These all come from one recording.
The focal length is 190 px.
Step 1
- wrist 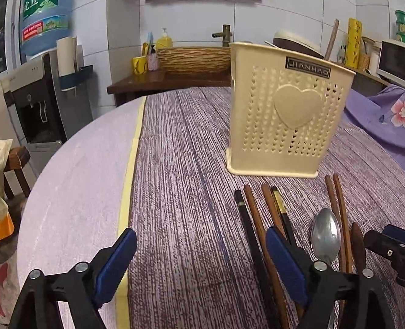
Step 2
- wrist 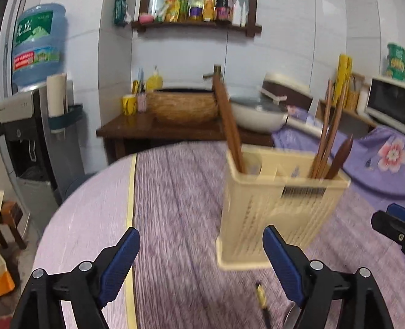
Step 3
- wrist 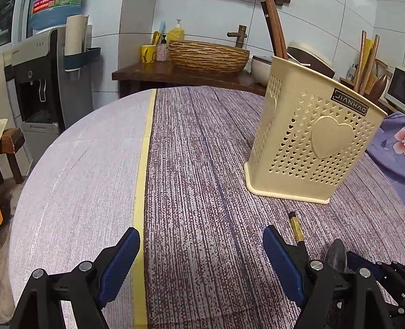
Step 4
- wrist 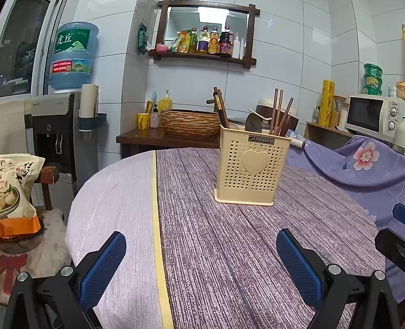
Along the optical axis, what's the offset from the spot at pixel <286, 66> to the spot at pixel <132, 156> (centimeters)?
Approximately -61.1 cm.

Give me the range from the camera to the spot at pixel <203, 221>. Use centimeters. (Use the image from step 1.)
Approximately 17.6 cm.

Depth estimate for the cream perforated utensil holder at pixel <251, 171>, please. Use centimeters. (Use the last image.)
Approximately 36.3 cm.

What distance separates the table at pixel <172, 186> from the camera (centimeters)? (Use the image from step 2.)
Approximately 40.3 cm.

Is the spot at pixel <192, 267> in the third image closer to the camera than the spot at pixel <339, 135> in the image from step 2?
Yes.

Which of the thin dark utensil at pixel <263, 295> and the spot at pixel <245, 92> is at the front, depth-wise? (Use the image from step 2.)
The thin dark utensil at pixel <263, 295>.

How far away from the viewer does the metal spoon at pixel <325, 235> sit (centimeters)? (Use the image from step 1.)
Approximately 13.8 cm.

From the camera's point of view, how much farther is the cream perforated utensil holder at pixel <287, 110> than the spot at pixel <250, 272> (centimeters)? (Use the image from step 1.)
Approximately 4.4 cm.

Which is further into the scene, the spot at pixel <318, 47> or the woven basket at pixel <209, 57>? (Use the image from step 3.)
The spot at pixel <318, 47>.

